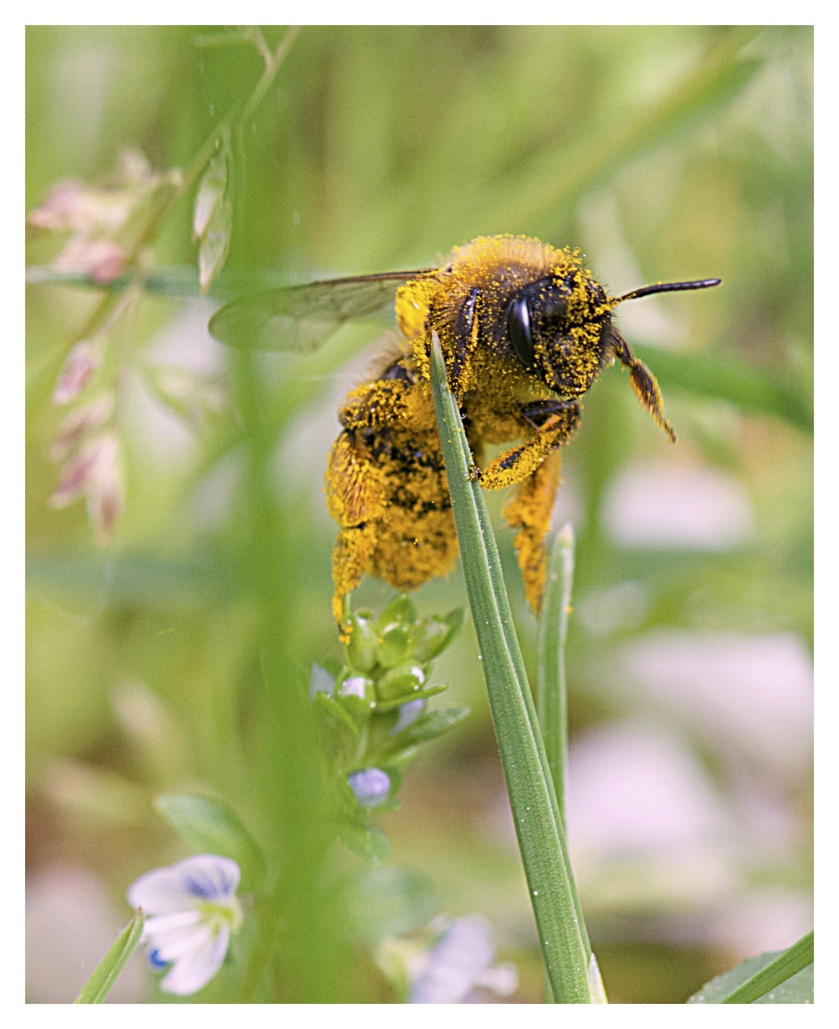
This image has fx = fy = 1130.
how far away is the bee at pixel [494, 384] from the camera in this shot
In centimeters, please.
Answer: Approx. 3.8 centimeters
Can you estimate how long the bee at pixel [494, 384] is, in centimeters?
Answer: Approx. 1.5 centimeters
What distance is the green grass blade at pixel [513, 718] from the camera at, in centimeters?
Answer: Approx. 3.5 centimeters
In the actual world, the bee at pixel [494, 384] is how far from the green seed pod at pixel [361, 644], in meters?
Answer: Approx. 0.010 meters
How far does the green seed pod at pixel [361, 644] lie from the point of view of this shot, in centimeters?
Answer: Approx. 3.8 centimeters
